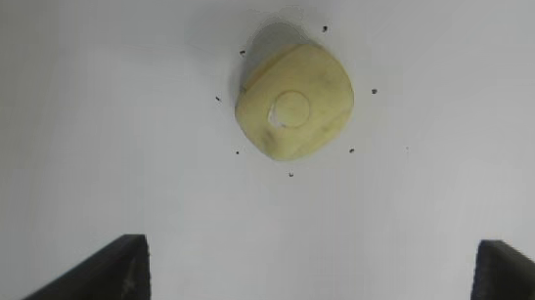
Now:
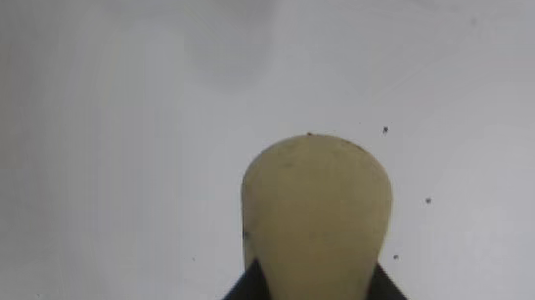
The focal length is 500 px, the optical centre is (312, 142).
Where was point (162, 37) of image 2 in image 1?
out of view
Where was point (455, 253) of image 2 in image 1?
[404, 139]
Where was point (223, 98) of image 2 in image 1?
[166, 12]
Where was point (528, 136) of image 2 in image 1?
[455, 13]
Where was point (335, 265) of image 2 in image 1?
moved
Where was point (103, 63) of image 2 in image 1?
out of view
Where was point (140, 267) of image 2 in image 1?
[111, 189]
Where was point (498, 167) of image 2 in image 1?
[432, 48]
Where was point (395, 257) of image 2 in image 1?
[349, 151]
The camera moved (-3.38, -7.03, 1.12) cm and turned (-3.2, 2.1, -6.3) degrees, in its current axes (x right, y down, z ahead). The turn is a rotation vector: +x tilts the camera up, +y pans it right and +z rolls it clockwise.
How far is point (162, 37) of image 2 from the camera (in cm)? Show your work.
Same point in image 1: out of view, so can't triangulate
Depth by eye ≈ 24.2 cm
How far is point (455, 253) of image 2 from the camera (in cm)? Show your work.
Same point in image 1: (404, 139)
Lens distortion: small
Corrected for the turn = (404, 139) rotated by (3.2, -2.1, 6.3) degrees = (387, 120)
Shift in y = 120 - 253 = -133 px
Pixels from centre = 120 - 142 = -22 px
Depth = (focal length · move down - pixels from centre · move ahead) / shift = (500 · (-7.03) - (-22) · 1.12) / (-133) = (-3515 - (-24.64)) / (-133) = -3490.36 / (-133) = 26.2 cm
